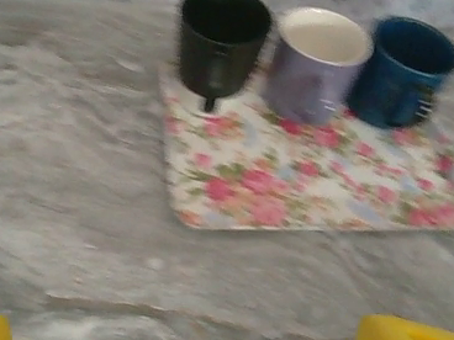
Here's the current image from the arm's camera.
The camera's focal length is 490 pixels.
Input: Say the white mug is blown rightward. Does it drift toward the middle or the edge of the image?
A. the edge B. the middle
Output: A
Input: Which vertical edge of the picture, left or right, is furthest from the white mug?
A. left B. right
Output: A
